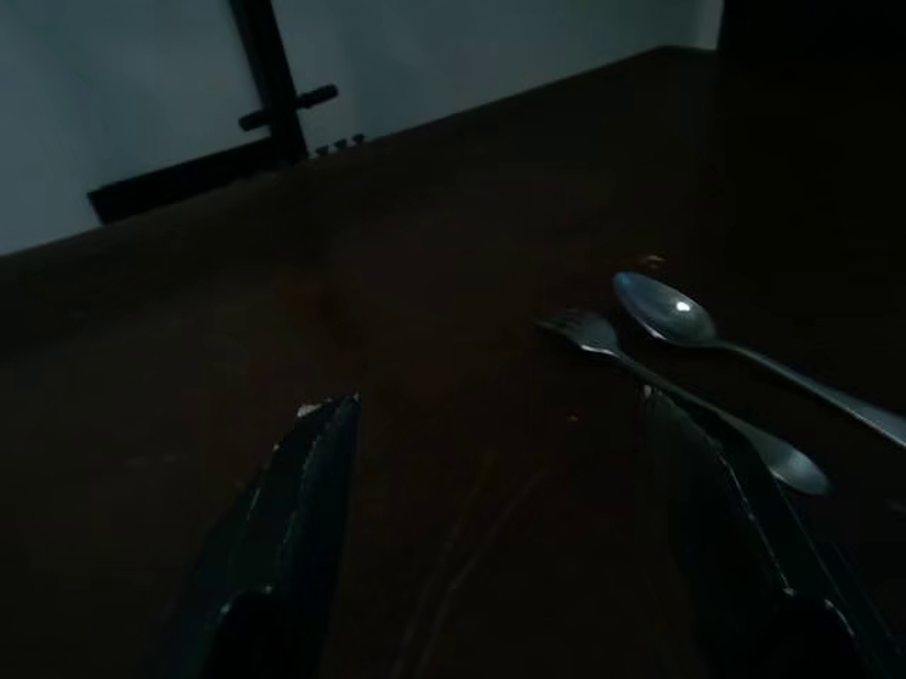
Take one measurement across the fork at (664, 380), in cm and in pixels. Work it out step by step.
Physical span ≈ 15.1 cm
Endpoints: (561, 315), (830, 487)
Apparent span = √((830 - 561)² + (487 - 315)²) = 319 px
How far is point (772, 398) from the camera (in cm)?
27.0
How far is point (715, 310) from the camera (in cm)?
33.2
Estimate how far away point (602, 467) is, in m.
0.249
